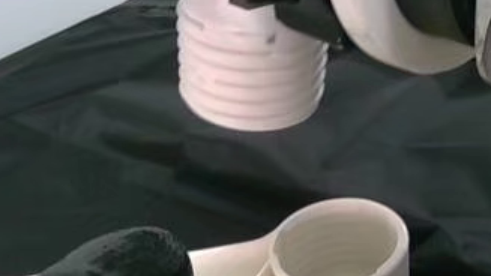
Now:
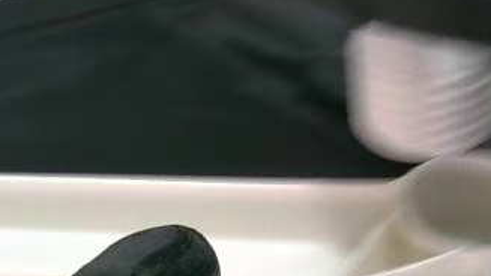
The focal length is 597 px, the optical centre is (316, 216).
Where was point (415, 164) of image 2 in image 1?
[282, 219]
